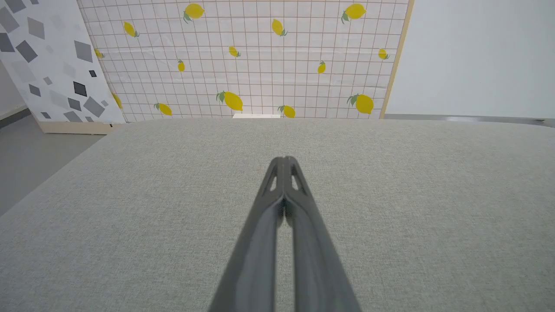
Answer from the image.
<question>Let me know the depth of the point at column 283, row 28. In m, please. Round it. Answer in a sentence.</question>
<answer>The distance between the lens and the point at column 283, row 28 is 0.81 m.</answer>
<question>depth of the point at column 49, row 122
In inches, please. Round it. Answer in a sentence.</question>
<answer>Measured from the camera, the point at column 49, row 122 is 44 in away.</answer>
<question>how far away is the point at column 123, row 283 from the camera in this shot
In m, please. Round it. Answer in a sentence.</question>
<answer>The range from the camera to the point at column 123, row 283 is 0.19 m.</answer>
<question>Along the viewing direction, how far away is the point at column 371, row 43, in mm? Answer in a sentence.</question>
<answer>From the viewpoint of this photo, the point at column 371, row 43 is 819 mm away.</answer>
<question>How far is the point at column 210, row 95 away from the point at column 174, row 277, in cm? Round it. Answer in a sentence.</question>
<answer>Measured in 3D, the distance from the point at column 210, row 95 to the point at column 174, row 277 is 89 cm.</answer>
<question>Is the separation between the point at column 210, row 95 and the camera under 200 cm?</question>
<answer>yes</answer>
